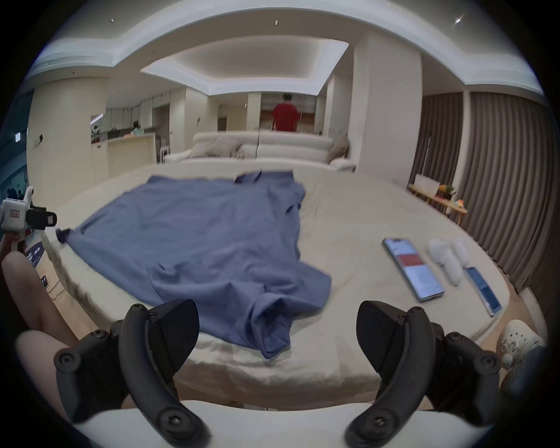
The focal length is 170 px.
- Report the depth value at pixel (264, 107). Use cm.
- Approx. 483.7 centimetres.
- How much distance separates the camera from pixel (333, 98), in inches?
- Approx. 111.4 inches.
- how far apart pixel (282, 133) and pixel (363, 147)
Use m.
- Approx. 1.275 metres.
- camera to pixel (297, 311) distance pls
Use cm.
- Approx. 15.7 centimetres.
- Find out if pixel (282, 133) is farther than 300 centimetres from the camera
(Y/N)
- N.
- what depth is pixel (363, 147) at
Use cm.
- Approx. 161.5 centimetres.
